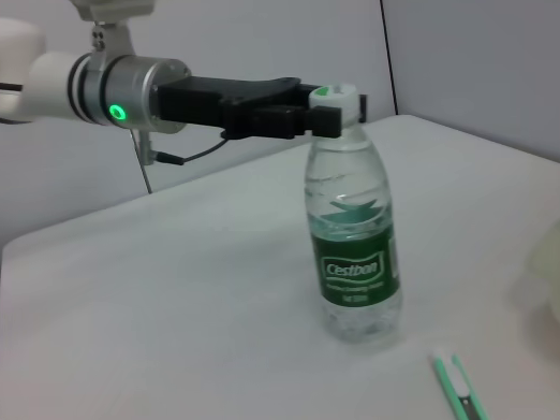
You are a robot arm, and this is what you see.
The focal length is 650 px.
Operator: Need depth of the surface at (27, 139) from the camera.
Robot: 80.0 cm
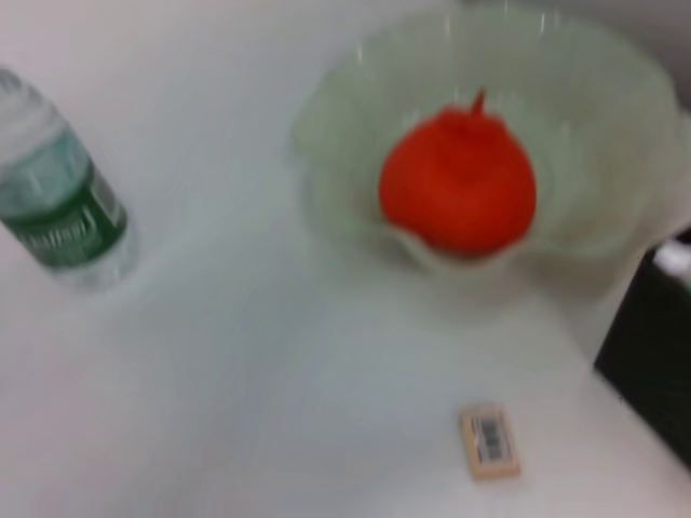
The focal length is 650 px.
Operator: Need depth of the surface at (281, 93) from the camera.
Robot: 49.0 cm
